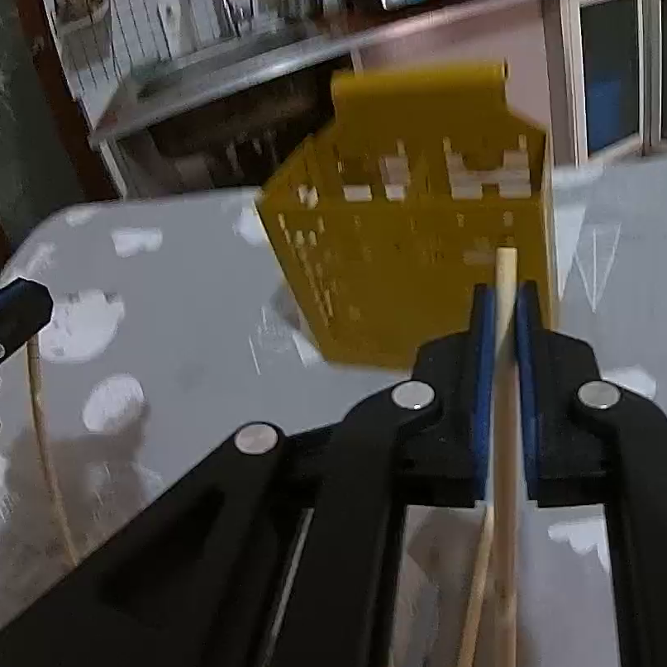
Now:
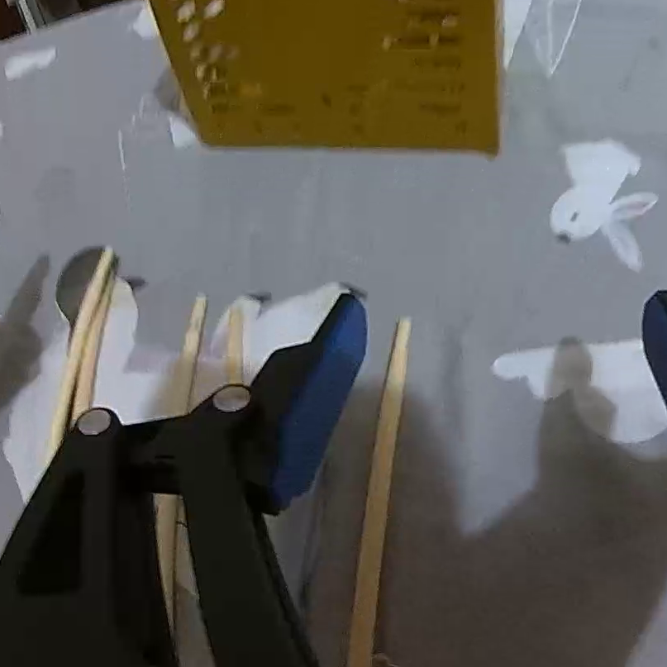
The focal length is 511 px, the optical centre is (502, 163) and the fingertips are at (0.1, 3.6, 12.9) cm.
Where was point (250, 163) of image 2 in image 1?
[367, 379]
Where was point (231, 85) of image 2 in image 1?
[342, 310]
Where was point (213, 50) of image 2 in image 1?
[328, 286]
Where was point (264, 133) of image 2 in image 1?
[374, 357]
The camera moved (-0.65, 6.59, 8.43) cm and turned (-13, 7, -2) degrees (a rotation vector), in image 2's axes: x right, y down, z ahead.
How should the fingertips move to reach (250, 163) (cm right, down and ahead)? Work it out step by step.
Match in image 1: (367, 379)
Lens distortion: too large to triangulate
Estimated depth ≈ 21.7 cm
Right of the camera ≈ -11.7 cm
Down from the camera ≈ 0.0 cm
From the fingertips = (right, down, depth) − fingertips = (-11.7, 0.0, 21.7) − (0.1, 3.6, 12.9) = (-11.8, -3.6, 8.8) cm
Would the fingertips close on that exact spot? no
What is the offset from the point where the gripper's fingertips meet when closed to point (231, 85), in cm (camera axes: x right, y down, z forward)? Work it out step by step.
Match in image 1: (342, 310)
Lens distortion: too large to triangulate
Estimated depth ≈ 20.2 cm
Right of the camera ≈ -12.0 cm
Down from the camera ≈ -3.4 cm
From the fingertips = (right, down, depth) − fingertips = (-12.0, -3.4, 20.2) − (0.1, 3.6, 12.9) = (-12.1, -7.0, 7.3) cm
Would the fingertips close on that exact spot? no
